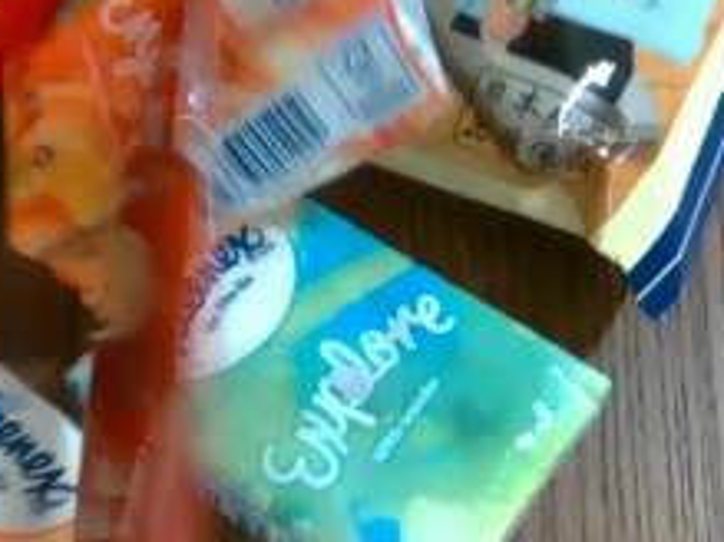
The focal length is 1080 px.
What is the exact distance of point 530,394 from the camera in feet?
0.608

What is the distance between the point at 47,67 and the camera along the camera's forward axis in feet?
0.634

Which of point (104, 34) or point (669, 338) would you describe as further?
point (669, 338)

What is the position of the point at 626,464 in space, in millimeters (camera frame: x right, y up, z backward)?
(46, -36, -209)

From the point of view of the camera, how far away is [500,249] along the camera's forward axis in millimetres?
227

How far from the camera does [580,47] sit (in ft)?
0.665

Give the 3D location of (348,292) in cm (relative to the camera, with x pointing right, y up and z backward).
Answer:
(-0.3, -0.4, -19.0)

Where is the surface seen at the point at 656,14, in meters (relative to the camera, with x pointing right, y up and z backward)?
(0.049, 0.044, -0.208)

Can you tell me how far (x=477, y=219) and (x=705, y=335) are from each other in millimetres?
47

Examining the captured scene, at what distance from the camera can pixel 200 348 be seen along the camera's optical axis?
182 mm

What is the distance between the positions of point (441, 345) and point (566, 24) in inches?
2.40

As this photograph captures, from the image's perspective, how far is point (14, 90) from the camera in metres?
0.196

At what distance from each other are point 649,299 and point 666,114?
0.031 m

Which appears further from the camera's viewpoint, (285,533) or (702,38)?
(702,38)

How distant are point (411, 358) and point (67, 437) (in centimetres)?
5.9

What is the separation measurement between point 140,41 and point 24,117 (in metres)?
0.026

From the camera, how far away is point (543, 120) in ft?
0.657

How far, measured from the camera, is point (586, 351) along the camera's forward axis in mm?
220

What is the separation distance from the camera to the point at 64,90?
19.0 cm
